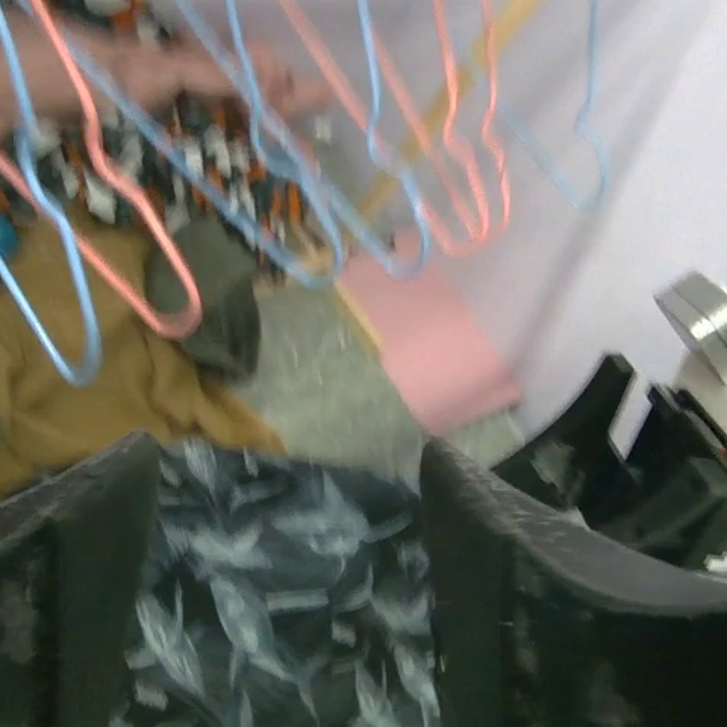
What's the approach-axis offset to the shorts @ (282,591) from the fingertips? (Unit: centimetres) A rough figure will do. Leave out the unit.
11
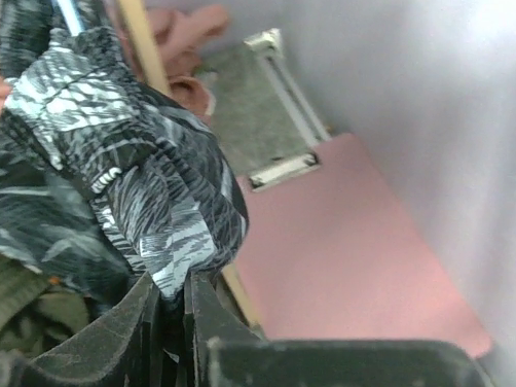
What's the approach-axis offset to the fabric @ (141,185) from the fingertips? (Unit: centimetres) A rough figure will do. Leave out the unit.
2
